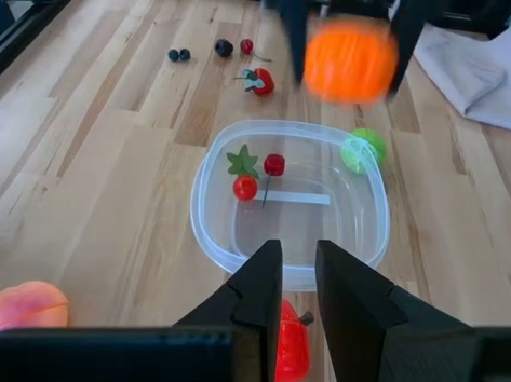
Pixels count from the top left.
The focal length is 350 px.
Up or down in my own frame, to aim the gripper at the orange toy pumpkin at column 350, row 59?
Move the gripper up.
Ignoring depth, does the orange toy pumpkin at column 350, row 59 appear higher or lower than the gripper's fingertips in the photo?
The orange toy pumpkin at column 350, row 59 is higher in the photo.
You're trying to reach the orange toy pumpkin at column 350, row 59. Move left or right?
Right, no doubt.
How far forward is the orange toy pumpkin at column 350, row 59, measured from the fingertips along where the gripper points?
0.100 metres.
